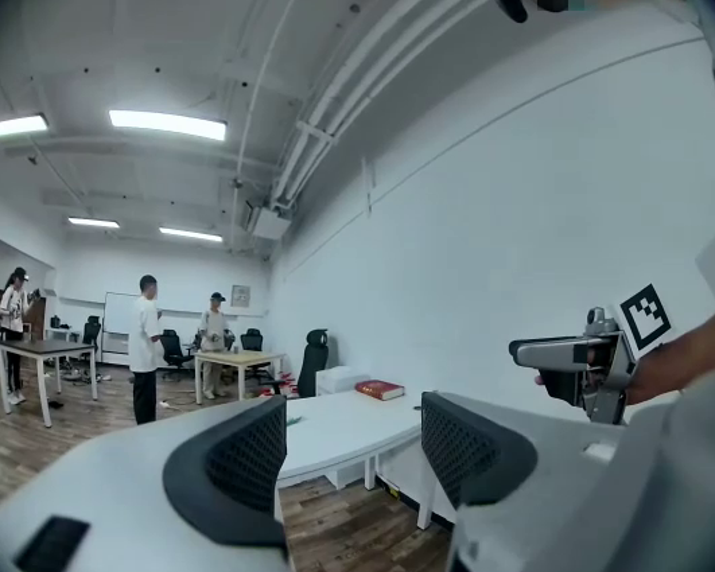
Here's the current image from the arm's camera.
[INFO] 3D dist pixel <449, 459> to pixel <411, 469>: 133.0cm
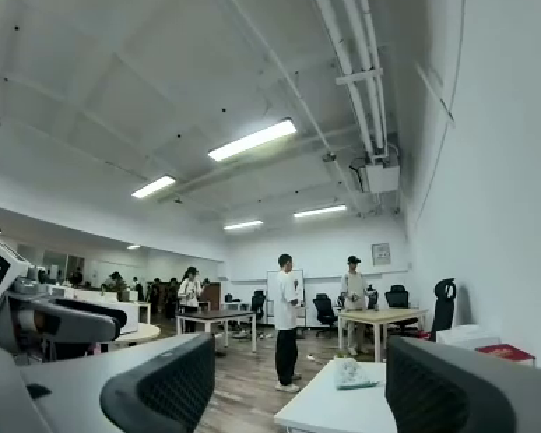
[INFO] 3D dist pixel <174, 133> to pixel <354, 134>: 304.5cm
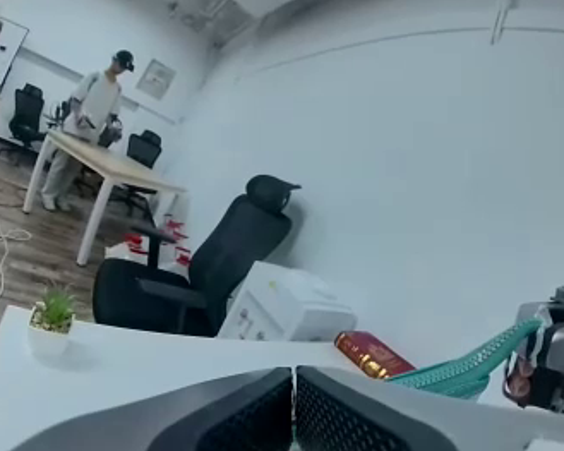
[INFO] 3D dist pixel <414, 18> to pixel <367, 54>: 33.6cm
